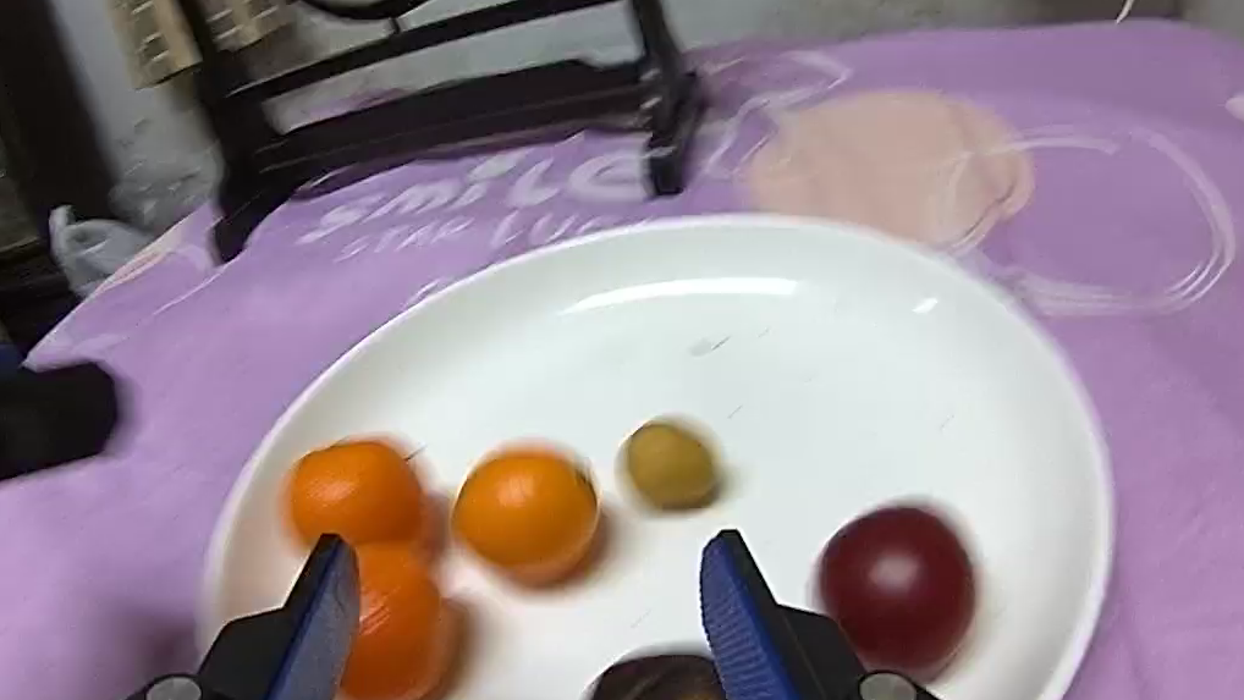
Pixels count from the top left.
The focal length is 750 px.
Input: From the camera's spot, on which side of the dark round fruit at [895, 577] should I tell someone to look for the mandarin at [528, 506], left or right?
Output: left
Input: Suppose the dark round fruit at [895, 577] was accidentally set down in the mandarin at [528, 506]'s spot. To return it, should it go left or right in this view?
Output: right
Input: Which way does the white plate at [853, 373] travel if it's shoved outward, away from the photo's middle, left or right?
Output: right
